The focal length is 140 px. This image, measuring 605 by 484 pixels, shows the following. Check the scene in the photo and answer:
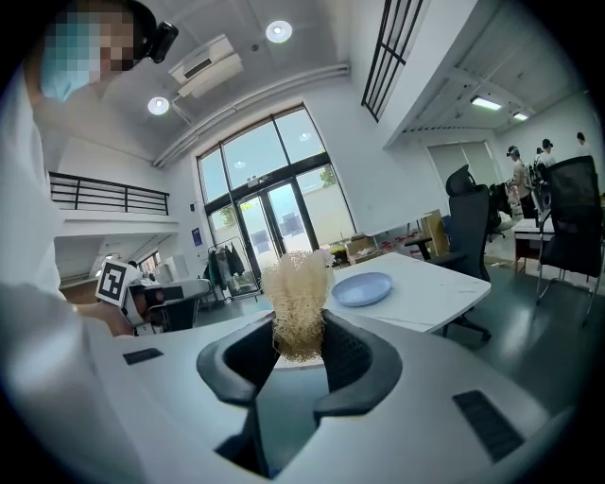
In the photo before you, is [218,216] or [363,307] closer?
[363,307]

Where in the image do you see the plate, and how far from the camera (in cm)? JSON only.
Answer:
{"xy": [363, 289], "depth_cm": 56.6}

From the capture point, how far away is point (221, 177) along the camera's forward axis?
3.421m

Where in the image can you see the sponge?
[296, 302]

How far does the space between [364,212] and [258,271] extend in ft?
9.091

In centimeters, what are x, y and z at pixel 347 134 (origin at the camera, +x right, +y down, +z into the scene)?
(102.8, -230.5, 265.3)

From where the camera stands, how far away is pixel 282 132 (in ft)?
10.292

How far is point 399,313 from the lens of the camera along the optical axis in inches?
12.90

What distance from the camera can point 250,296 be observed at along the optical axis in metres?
3.323

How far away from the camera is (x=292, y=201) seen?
3183 millimetres

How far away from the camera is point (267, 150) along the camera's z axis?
3.205 meters

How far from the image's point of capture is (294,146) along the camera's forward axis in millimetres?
3120

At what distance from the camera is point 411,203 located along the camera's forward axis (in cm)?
250.3

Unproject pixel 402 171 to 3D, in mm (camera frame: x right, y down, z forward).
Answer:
(2160, -1439, 2495)

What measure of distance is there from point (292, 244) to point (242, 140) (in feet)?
10.375

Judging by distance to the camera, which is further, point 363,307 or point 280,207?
point 280,207

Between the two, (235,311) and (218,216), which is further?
(218,216)

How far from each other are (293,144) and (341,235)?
2.505 metres

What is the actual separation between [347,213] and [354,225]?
309 mm
